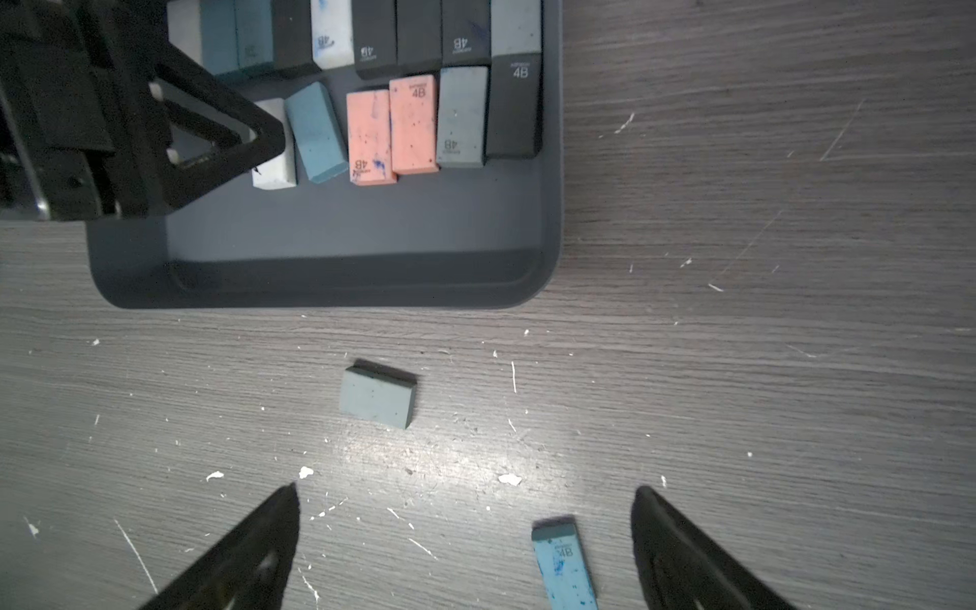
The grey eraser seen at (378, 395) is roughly 2.8 cm across.
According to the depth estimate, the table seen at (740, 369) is 16.9 cm from the camera.
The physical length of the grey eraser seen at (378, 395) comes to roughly 4.6 cm.
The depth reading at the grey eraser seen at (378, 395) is 20.6 cm.
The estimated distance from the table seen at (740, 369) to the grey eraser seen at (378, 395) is 19.4 cm.
